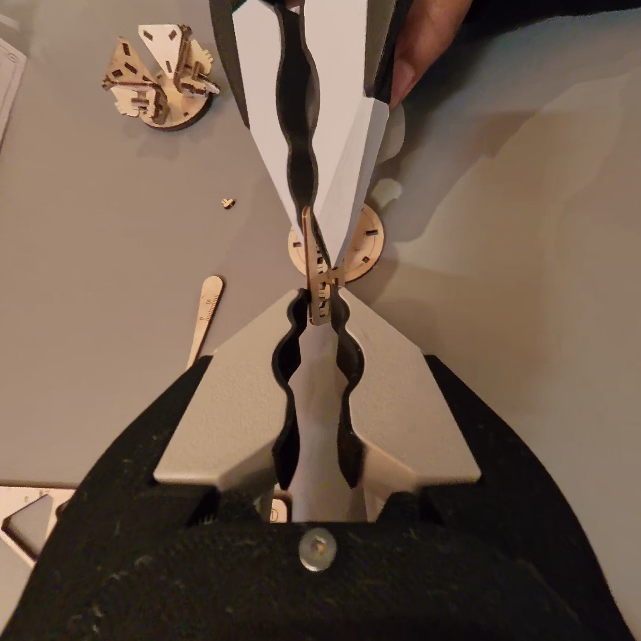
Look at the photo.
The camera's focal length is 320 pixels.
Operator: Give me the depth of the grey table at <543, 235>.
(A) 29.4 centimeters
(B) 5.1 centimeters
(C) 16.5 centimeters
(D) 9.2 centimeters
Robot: (C) 16.5 centimeters
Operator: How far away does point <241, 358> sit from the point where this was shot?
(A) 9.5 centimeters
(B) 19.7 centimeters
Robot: (A) 9.5 centimeters
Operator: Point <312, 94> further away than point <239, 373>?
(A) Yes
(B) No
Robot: (A) Yes
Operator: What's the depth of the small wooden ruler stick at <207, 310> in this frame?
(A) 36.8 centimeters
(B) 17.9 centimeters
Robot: (B) 17.9 centimeters
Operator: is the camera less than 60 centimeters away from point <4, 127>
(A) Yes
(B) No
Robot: (A) Yes
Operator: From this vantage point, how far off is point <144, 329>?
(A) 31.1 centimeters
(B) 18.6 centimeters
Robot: (B) 18.6 centimeters
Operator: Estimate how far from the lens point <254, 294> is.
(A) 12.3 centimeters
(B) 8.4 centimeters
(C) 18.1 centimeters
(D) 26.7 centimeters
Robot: (C) 18.1 centimeters
